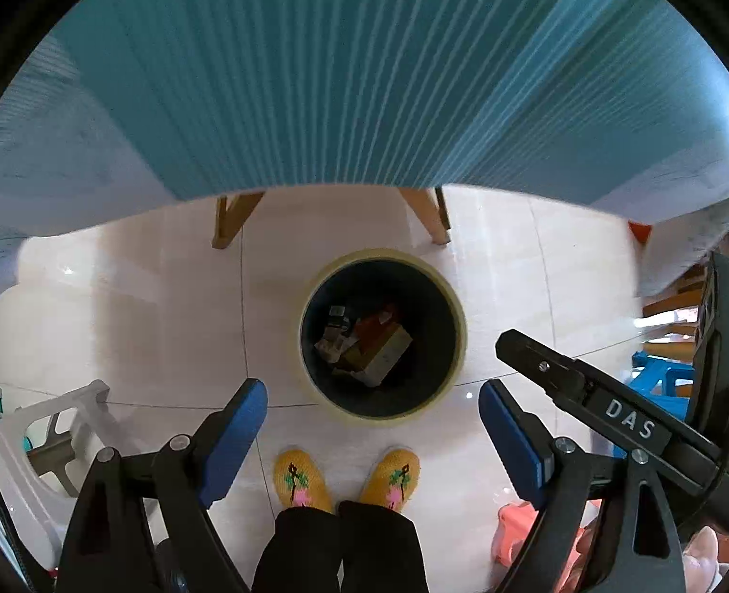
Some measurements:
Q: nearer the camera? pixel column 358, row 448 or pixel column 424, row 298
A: pixel column 424, row 298
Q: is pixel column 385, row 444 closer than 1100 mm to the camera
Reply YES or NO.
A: YES
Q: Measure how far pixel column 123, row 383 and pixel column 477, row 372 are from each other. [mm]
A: 868
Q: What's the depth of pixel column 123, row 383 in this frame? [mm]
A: 522
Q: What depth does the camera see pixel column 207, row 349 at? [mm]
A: 569
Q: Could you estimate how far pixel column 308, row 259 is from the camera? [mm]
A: 621
